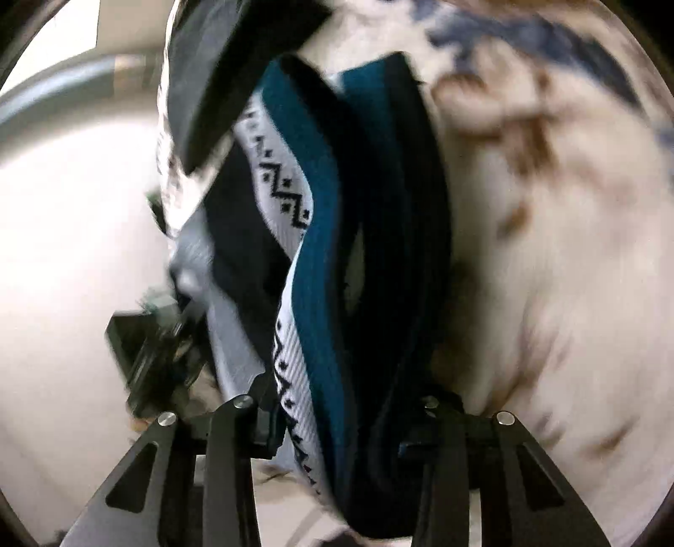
What's farther from the viewpoint: the spot at (488,431) or the spot at (508,295)? Answer: The spot at (508,295)
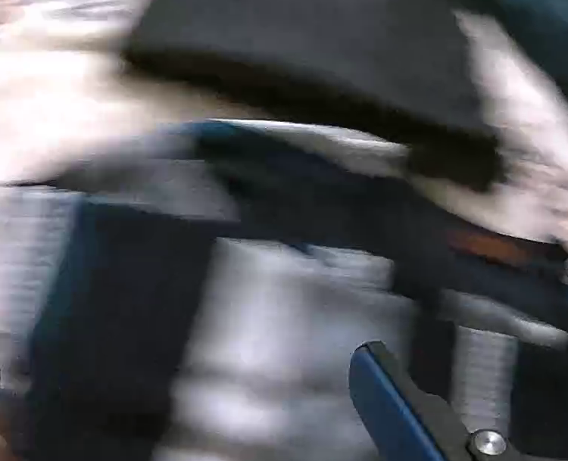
What's farther from the viewpoint: the spot at (109,283) or the spot at (269,123)? Answer: The spot at (269,123)
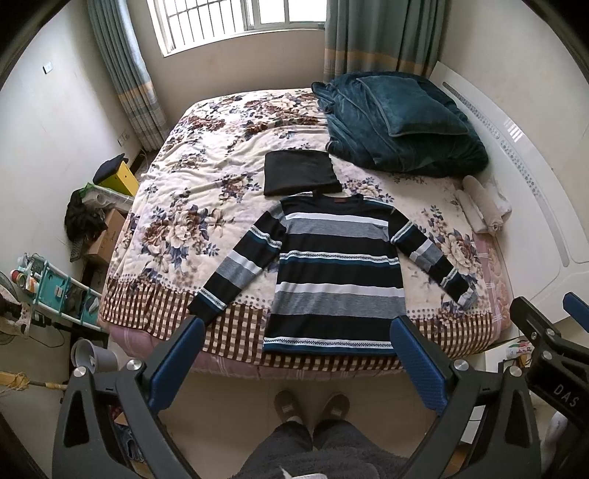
What's farther from the viewpoint: the spot at (311,65) or the spot at (431,294)? Answer: The spot at (311,65)
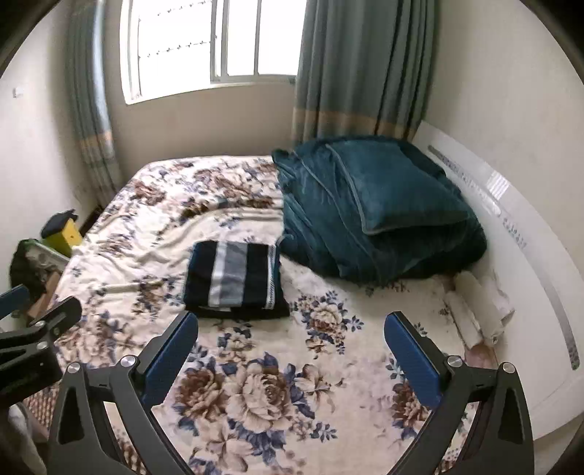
What's farther from the viewpoint: the spot at (151,137) or the spot at (426,175)? Answer: The spot at (151,137)
